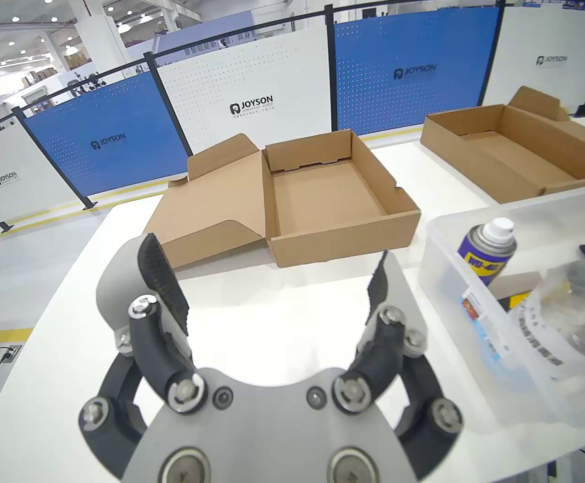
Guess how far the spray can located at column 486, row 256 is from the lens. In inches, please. 8.5 in
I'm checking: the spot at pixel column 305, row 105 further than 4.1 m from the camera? nope
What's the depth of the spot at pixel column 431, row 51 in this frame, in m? 1.901 m
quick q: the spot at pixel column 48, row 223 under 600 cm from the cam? yep
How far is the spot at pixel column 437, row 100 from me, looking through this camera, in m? 2.210 m
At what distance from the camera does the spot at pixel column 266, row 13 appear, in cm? 204.8 cm
